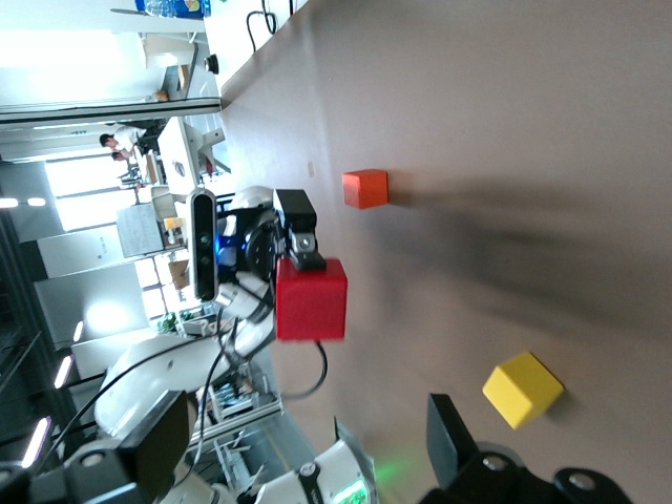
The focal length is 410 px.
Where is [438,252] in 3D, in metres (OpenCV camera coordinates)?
(0.130, -0.001, 0.529)

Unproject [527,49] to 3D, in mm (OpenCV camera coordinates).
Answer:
(166, -179, 354)

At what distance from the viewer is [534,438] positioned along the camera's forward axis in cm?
45.3

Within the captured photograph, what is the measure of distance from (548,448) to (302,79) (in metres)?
0.694

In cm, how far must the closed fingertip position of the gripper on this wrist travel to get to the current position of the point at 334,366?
82.9

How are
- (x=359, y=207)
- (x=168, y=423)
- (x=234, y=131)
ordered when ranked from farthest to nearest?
(x=234, y=131) → (x=359, y=207) → (x=168, y=423)

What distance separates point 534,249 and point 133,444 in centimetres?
38.2

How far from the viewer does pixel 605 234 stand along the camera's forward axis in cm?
33.2

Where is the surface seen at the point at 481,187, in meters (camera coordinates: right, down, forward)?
(0.154, -0.071, 0.438)

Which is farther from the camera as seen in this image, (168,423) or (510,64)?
(510,64)

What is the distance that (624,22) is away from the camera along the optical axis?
0.286m

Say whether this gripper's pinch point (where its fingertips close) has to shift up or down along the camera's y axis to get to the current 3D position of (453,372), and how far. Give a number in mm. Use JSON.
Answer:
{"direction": "down", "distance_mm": 104}

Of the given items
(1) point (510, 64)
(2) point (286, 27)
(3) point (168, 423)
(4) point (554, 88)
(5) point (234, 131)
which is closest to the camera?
(3) point (168, 423)

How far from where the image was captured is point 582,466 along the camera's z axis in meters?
0.419

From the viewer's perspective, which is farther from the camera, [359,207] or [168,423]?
[359,207]

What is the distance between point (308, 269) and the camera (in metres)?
0.363

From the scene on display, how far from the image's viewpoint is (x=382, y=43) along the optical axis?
1.731ft

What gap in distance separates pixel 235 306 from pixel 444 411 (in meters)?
0.370

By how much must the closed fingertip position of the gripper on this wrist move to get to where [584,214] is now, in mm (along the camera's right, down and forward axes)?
(220, -93, 180)

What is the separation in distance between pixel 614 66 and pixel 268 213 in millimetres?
334

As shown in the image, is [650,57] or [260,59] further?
[260,59]

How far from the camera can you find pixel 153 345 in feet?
2.278

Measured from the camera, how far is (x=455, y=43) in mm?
423

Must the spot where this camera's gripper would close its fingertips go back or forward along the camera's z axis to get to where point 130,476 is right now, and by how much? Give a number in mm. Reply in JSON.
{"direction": "back", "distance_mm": 54}

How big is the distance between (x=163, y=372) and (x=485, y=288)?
1.684ft

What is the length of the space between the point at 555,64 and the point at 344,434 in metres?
0.923

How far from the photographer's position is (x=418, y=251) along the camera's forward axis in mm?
566
